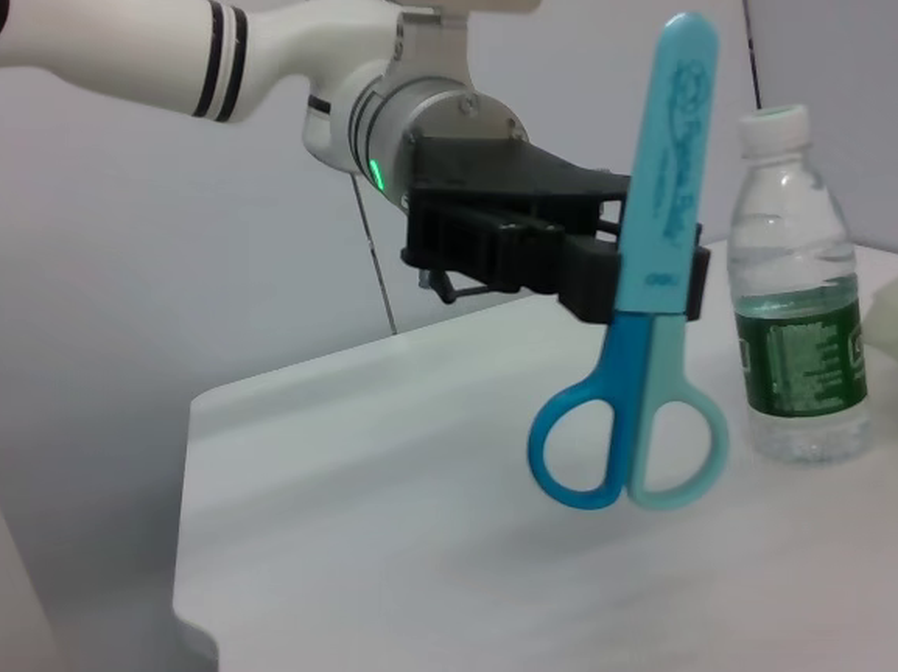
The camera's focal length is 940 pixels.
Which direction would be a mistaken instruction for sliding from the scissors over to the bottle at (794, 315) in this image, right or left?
left
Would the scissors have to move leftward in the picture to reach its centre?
yes
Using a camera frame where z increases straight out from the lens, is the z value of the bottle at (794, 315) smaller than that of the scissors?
no
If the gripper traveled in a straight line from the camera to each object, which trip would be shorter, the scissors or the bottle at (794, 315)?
the scissors
